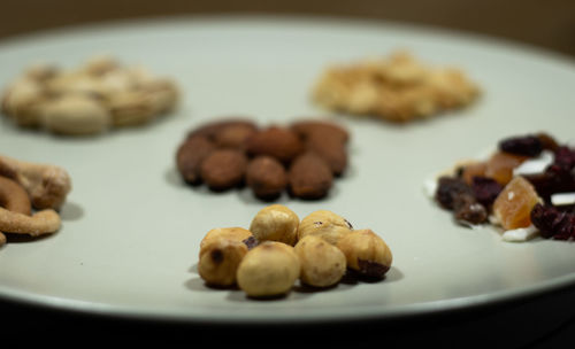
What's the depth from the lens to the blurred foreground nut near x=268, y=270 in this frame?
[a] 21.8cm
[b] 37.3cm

a

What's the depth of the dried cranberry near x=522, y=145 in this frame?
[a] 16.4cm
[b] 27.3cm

b

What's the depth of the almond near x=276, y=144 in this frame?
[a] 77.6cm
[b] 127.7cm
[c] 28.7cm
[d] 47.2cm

c

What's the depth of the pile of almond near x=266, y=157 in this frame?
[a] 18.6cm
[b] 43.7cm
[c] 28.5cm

c

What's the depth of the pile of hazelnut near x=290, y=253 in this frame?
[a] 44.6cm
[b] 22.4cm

b

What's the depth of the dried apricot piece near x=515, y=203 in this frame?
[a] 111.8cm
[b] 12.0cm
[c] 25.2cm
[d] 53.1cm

c

